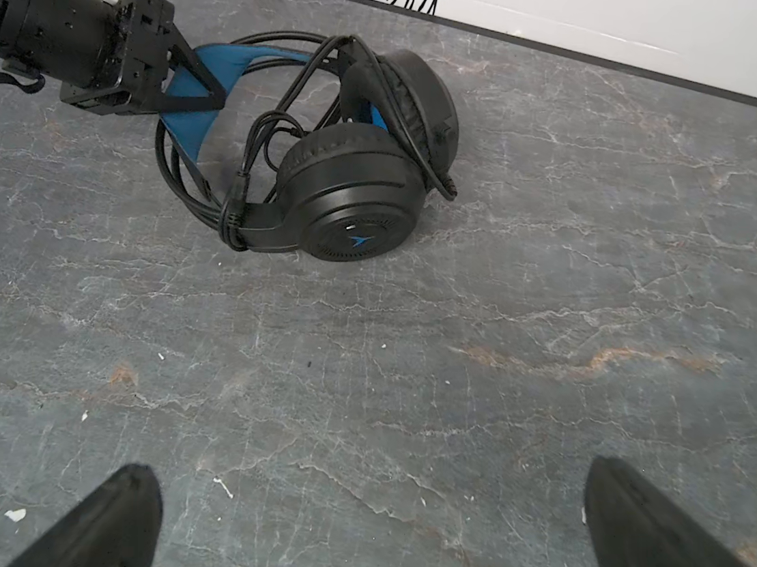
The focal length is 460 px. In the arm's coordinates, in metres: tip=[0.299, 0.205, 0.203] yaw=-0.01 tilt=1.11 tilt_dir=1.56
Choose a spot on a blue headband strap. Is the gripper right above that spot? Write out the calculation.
Blue headband strap: at (192, 127)
Going straight down, the gripper lands at: (369, 548)
Error right in the picture: about -0.137 m
Error up in the picture: about 0.257 m
Picture right, in the arm's axes = (cos(yaw), sin(yaw)) = (cos(-0.01), sin(-0.01)) = (1.000, -0.010)
Picture up, in the arm's axes = (-sin(yaw), cos(yaw)) = (0.010, 1.000)
Move = error right * picture right + error up * picture up = -0.137 * (1.000, -0.010) + 0.257 * (0.010, 1.000) = (-0.134, 0.258) m
Goal = tip + move = (0.299, 0.205) + (-0.134, 0.258) = (0.165, 0.463) m
Length of the move = sqrt((-0.134)^2 + 0.258^2) = 0.291 m
Lined up (within 0.02 m)? 0.291 >= 0.02, so no
